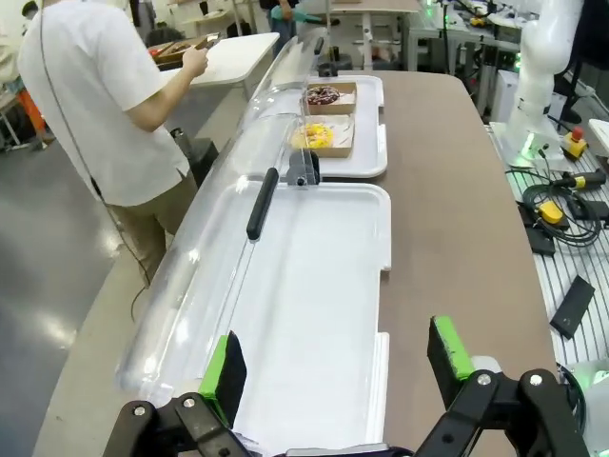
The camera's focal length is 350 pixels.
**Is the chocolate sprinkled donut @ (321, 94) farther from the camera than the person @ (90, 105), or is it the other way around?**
the chocolate sprinkled donut

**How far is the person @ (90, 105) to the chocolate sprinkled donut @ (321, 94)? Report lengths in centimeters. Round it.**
55 centimeters

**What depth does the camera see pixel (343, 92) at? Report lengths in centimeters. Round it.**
88 centimeters

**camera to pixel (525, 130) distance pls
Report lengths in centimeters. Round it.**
80 centimeters

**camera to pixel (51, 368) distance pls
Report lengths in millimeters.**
1368 millimeters

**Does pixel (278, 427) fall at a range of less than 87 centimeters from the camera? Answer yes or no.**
yes

